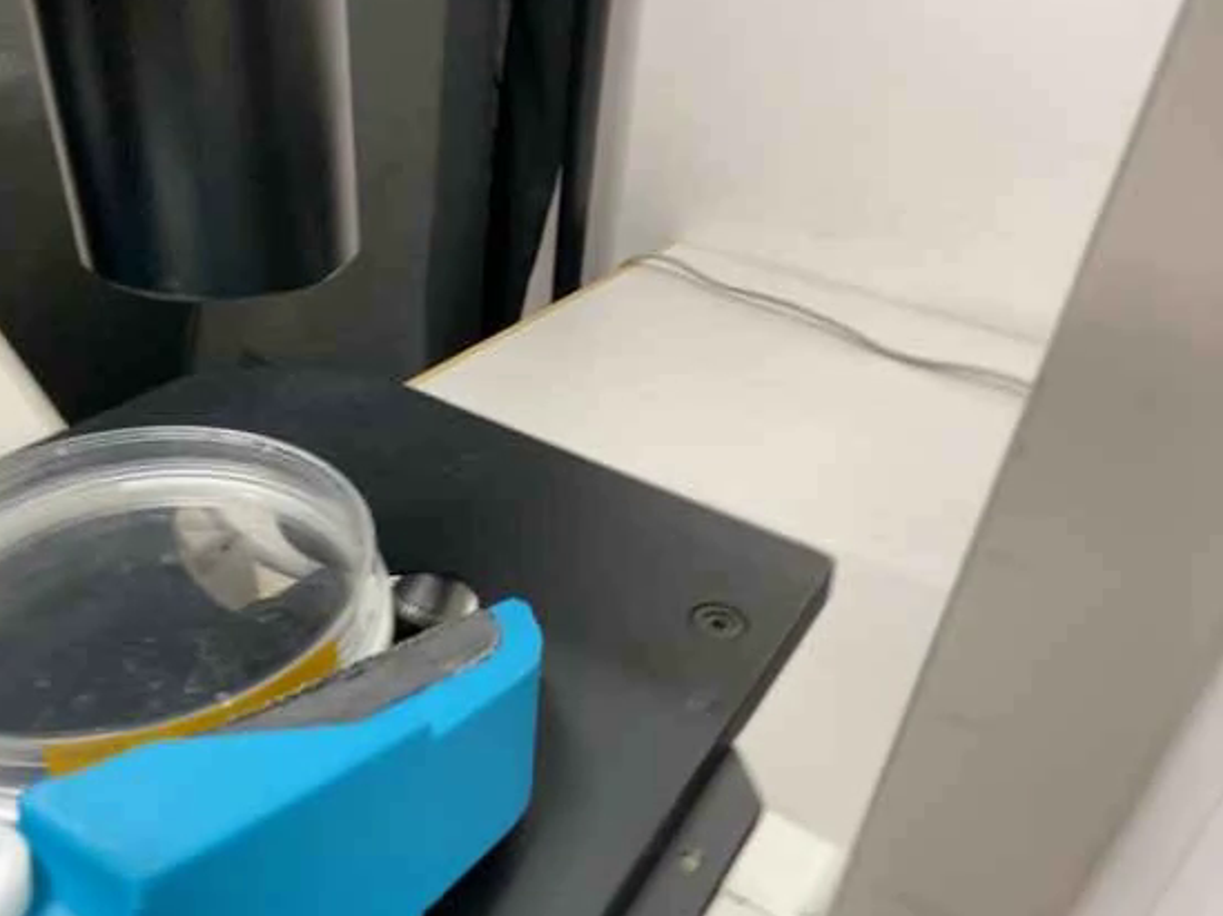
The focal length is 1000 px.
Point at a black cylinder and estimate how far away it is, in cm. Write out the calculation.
Position in the image: (206, 143)
Edge pixels: (57, 136), (351, 122)
Size in pixels = √((351 − 57)² + (136 − 122)²) = 294 px
Real size ≈ 4.2 cm
Distance from the camera = focal length × real size / size in pixels = 1000 × 4.2 / 294 = 14.3 cm
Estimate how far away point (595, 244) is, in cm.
97.9
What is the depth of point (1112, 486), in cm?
9.1
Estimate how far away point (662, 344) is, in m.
0.804
